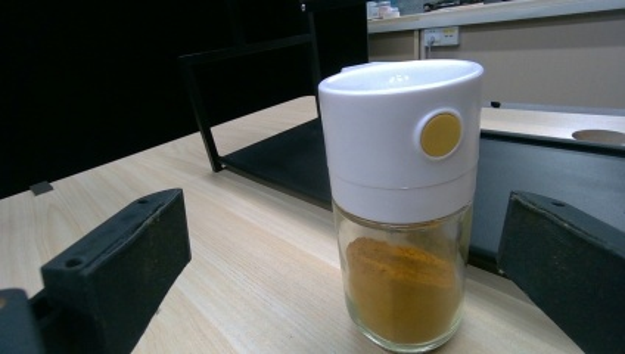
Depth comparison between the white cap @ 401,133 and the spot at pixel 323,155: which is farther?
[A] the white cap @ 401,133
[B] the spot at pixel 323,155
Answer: B
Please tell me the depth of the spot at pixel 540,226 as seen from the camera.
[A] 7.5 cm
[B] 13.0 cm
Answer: A
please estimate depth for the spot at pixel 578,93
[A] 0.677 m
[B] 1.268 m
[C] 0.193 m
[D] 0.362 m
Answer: B
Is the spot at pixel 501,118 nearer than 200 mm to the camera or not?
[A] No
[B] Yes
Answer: A
